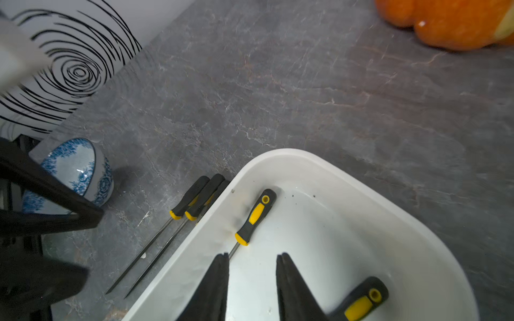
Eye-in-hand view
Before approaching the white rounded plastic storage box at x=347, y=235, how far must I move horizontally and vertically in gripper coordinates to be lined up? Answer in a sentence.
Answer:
You'd move 91 mm right and 50 mm down.
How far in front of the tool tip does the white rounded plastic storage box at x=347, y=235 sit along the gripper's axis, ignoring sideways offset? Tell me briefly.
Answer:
62 mm from the fingertips.
